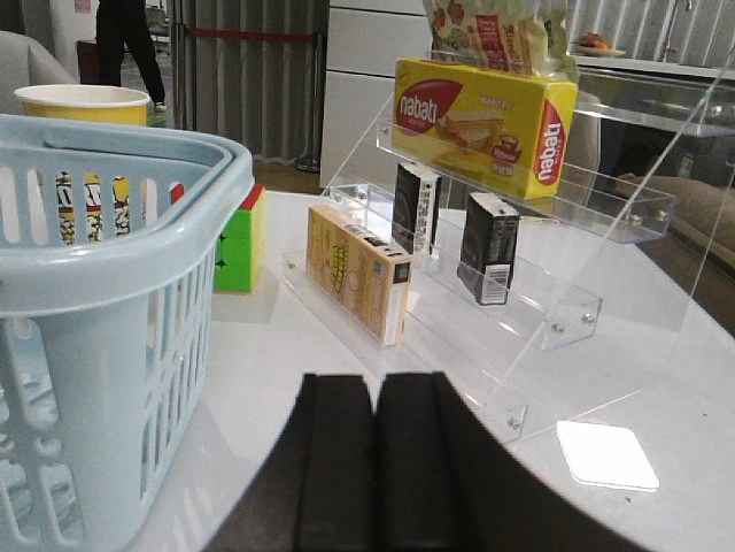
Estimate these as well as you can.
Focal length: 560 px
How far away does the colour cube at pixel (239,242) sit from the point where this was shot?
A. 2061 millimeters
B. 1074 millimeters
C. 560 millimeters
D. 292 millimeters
C. 560 millimeters
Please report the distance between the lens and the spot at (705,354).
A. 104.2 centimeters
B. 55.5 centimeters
B. 55.5 centimeters
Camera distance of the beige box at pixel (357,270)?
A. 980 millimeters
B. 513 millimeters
B. 513 millimeters
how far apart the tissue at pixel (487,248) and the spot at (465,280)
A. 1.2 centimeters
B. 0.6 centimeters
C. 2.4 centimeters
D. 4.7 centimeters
D. 4.7 centimeters
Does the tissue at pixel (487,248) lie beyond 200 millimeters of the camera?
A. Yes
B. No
A. Yes
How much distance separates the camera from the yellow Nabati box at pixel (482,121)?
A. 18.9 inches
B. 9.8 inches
A. 18.9 inches
